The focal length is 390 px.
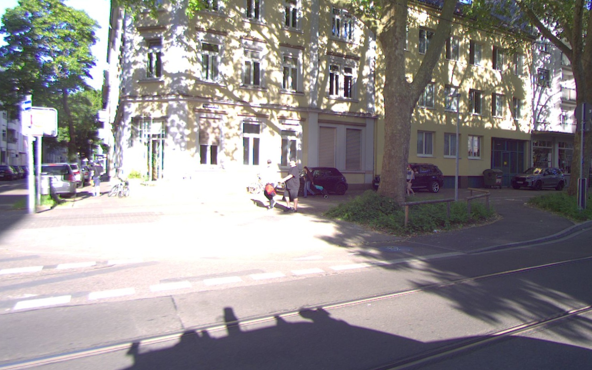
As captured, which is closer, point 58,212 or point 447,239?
point 447,239

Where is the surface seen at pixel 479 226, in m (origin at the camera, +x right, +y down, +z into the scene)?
(4.86, 1.06, 10.11)

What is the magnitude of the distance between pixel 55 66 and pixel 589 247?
36.8 meters

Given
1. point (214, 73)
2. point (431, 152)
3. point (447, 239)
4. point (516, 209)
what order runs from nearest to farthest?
1. point (447, 239)
2. point (516, 209)
3. point (214, 73)
4. point (431, 152)

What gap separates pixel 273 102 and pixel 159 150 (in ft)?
21.1

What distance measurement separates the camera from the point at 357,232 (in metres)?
9.45

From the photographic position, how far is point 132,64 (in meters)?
20.7

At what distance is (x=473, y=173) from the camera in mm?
29829

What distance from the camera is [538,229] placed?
31.5 feet

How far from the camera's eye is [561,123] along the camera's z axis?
111 feet

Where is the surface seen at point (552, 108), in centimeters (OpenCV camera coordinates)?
(2347, -673, 3387)

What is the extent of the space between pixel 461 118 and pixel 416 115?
4594 mm

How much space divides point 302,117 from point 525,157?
859 inches

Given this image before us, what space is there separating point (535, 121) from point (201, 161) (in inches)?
1148

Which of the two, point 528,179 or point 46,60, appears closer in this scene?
point 528,179

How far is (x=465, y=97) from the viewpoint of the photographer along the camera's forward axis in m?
28.7

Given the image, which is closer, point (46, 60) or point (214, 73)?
point (214, 73)

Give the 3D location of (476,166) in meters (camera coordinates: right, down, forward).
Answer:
(14.11, -1.36, 29.60)

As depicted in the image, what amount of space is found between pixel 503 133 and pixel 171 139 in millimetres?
25593

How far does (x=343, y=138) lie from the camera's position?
24.5m

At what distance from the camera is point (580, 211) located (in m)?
12.4

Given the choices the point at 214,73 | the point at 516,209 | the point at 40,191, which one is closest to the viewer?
the point at 516,209

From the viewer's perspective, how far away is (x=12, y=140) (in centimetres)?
5822
